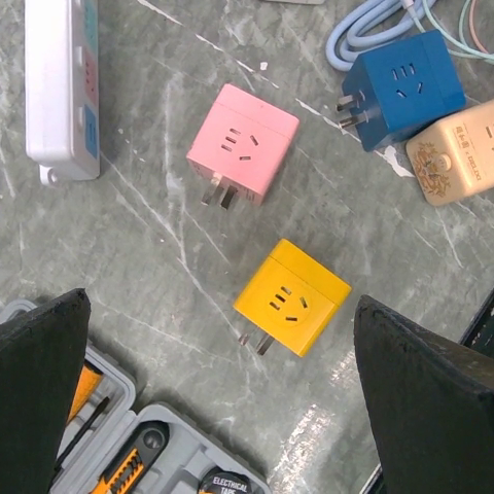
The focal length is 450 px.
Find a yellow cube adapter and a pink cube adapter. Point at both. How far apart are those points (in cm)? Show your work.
Yellow cube adapter: at (293, 295), depth ≈ 29.8 cm
Pink cube adapter: at (245, 136), depth ≈ 30.1 cm
Gap in the image plane ≈ 11.2 cm
Depth gap = 30.1 − 29.8 = 0.3 cm
Total distance = √(gap in the image plane² + depth gap²) = √(11.2² + 0.3²) = 11.2 cm
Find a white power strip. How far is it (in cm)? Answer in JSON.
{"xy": [60, 21], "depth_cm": 28.5}
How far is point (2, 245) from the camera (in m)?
0.359
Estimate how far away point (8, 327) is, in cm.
10.7
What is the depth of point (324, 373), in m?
0.355
